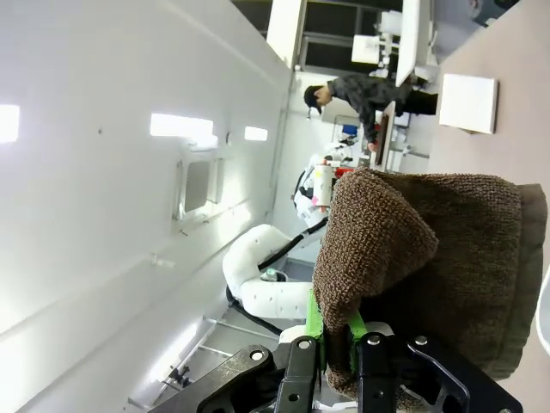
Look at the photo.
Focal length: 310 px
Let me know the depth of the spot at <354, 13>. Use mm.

5122 mm or so.

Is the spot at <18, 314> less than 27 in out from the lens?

no

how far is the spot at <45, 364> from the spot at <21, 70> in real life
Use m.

Roughly 1.671 m.

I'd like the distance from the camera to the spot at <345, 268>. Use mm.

Roughly 110 mm from the viewpoint.

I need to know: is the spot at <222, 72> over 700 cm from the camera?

no

